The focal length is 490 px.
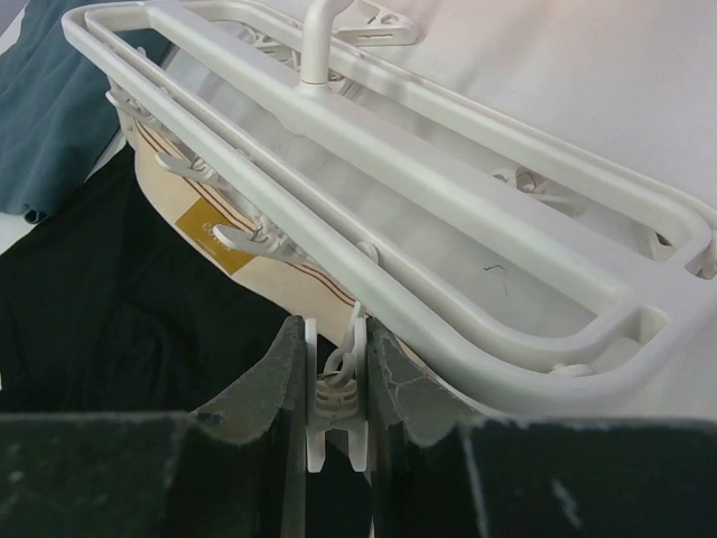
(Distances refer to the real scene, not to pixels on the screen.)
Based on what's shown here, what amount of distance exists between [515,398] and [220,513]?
0.09 meters

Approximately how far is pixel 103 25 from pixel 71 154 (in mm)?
118

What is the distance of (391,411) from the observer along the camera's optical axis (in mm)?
78

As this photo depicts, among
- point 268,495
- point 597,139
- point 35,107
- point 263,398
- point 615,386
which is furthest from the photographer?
point 35,107

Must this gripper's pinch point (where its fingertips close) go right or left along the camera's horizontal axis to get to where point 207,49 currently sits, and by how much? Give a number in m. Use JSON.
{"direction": "left", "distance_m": 0.073}

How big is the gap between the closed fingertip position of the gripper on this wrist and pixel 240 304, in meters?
0.14

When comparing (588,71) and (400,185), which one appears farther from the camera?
(588,71)

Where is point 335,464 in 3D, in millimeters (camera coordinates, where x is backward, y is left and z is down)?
(-225, 11, 91)

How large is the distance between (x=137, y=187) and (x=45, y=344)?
12.1 centimetres

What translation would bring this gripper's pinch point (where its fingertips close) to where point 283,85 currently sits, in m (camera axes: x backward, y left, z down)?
(-0.069, 0.028, -0.100)

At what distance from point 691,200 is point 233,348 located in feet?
0.73

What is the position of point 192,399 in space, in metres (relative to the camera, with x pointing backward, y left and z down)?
(-0.261, 0.091, 0.071)

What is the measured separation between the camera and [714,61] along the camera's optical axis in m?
0.23

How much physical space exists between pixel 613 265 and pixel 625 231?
0.08 metres

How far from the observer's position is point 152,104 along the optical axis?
21.1cm

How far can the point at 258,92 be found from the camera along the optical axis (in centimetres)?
22.8

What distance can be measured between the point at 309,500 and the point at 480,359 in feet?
0.47

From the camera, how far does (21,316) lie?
33.3 centimetres

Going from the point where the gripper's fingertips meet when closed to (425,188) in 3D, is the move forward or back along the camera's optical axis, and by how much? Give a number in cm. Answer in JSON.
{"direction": "forward", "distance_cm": 2.8}

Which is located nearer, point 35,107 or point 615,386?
point 615,386

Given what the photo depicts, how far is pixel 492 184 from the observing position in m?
0.17

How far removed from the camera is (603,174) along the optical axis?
20.0 centimetres

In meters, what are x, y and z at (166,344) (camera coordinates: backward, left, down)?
(-0.279, 0.112, 0.044)

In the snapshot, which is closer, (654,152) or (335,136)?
(335,136)

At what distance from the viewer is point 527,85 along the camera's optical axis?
0.27 m

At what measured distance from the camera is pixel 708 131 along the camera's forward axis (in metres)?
0.22

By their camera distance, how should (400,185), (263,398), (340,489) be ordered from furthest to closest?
(340,489), (400,185), (263,398)
